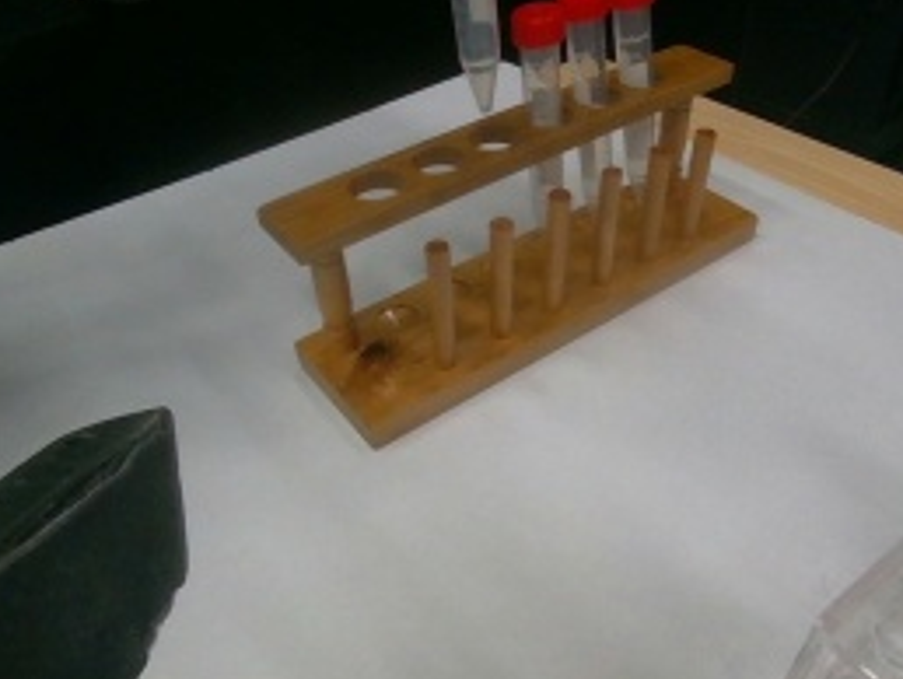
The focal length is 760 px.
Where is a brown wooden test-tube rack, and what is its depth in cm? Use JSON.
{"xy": [400, 355], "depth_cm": 33.1}
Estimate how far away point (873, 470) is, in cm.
29.5
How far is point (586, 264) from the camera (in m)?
0.369
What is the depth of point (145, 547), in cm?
7.8
